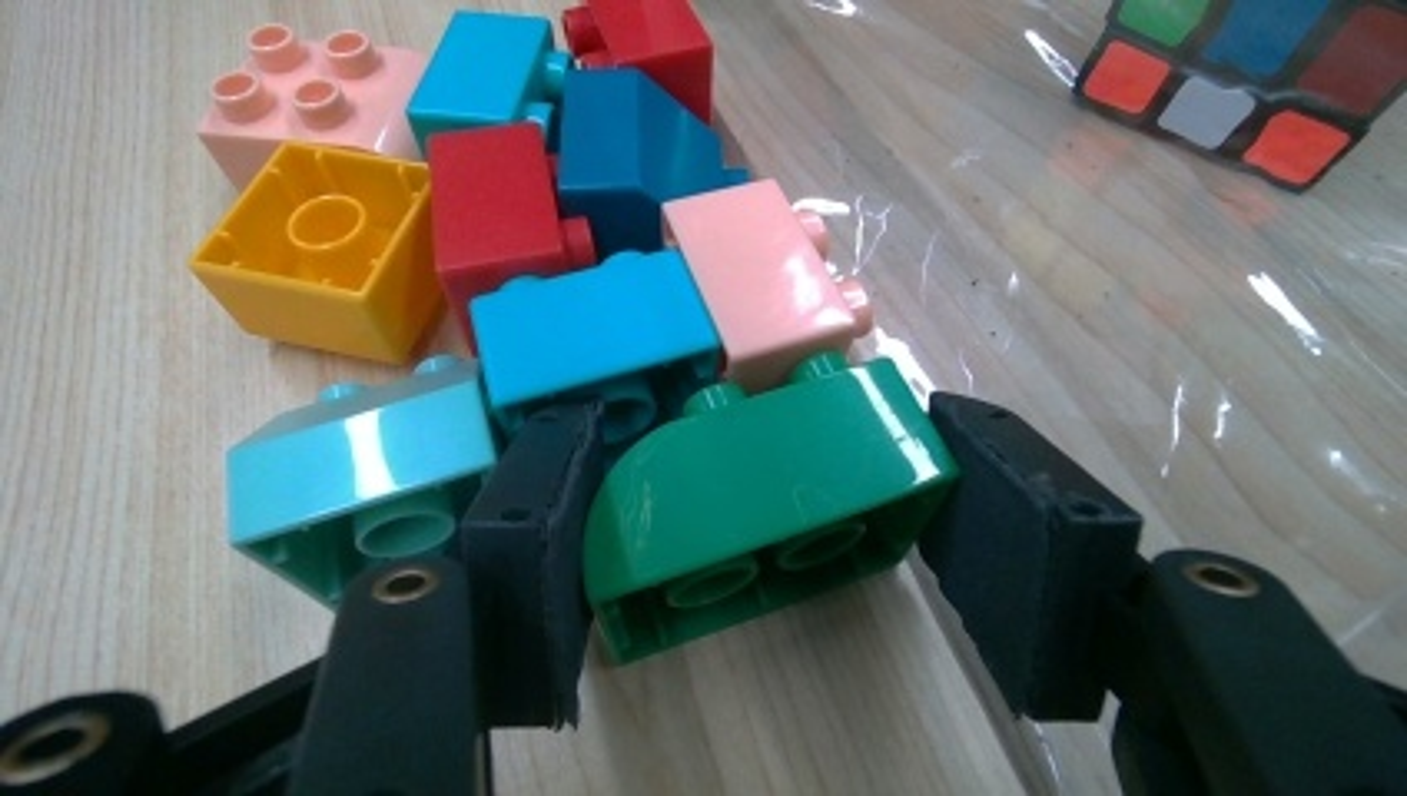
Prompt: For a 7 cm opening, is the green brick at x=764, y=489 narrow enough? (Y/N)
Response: Y.

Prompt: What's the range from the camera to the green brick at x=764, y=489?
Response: Looks like 76 mm.

